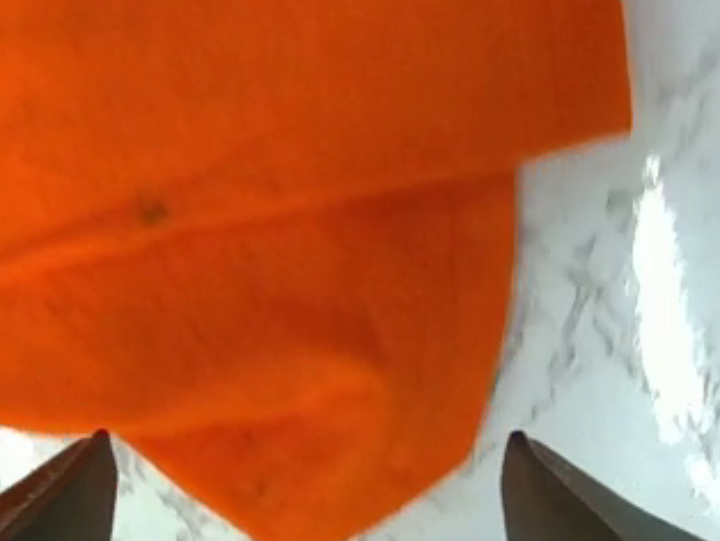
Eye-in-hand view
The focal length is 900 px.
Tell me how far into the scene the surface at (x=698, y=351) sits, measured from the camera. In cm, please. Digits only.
20.4
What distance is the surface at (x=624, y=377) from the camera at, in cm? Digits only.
20.8
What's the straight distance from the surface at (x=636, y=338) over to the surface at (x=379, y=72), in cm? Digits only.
8.3
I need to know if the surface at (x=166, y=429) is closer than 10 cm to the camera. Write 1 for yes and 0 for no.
0
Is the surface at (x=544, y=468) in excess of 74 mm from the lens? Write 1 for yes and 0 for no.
1
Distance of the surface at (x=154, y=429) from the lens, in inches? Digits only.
8.4
